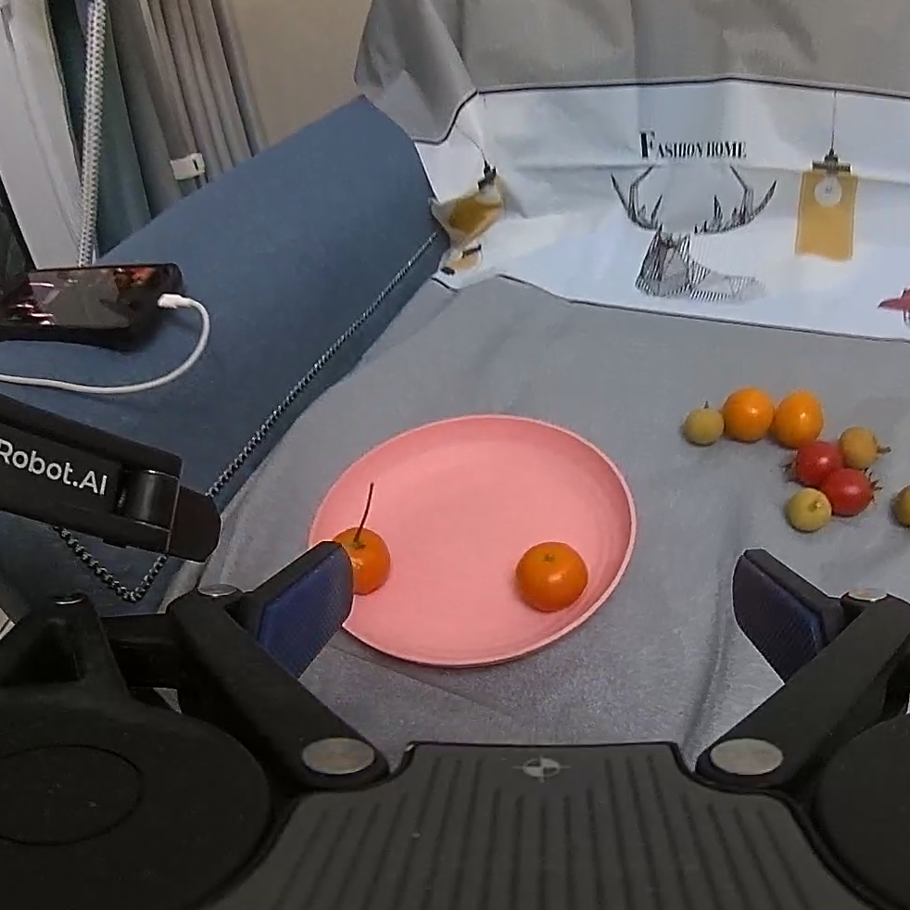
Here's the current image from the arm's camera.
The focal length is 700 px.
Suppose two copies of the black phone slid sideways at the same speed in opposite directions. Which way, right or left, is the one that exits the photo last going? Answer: right
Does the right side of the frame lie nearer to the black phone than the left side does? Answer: no
